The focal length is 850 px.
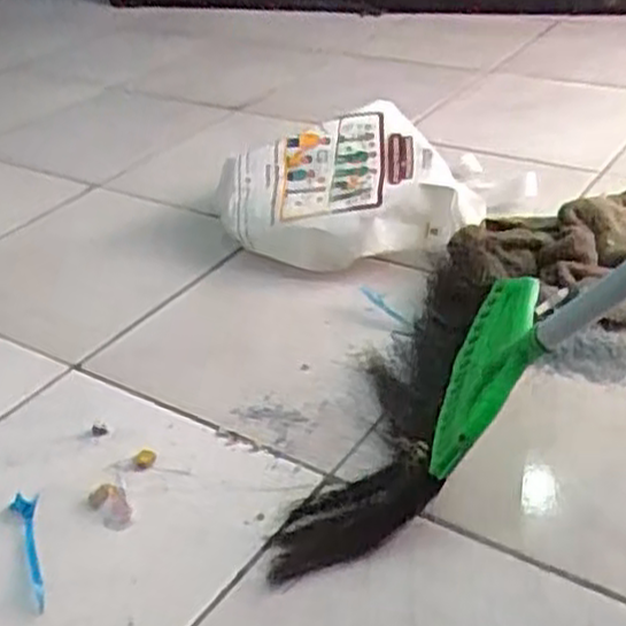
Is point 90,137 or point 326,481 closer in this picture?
point 326,481

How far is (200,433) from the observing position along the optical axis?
2.391ft

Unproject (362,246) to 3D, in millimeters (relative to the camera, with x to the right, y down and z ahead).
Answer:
(54, -73, 933)

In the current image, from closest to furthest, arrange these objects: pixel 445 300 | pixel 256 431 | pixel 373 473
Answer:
pixel 373 473 < pixel 256 431 < pixel 445 300

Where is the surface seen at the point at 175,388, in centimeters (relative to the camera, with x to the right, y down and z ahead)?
(-12.9, 7.1, 79.8)

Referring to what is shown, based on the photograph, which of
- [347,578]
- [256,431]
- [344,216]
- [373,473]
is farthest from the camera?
[344,216]

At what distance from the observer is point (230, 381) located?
2.611 feet

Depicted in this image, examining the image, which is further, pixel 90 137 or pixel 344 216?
pixel 90 137

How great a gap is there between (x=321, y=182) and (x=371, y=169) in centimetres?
5.8

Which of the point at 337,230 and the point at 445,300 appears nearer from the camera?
the point at 445,300

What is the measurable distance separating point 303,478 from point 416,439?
0.095 meters

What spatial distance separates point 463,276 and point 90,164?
694mm

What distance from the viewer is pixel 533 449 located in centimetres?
65.6

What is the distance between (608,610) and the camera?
0.549 meters

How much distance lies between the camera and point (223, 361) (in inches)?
31.87

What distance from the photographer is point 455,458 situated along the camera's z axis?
23.67 inches

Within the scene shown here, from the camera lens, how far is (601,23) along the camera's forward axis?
1.783 meters

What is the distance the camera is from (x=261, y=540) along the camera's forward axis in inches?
24.42

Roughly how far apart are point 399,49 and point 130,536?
106.3 centimetres

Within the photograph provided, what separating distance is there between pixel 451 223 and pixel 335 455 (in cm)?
33.3

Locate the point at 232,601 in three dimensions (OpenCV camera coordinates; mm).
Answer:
(-55, 197, 578)

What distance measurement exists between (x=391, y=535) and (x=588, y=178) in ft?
2.207

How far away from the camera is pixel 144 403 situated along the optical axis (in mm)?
770
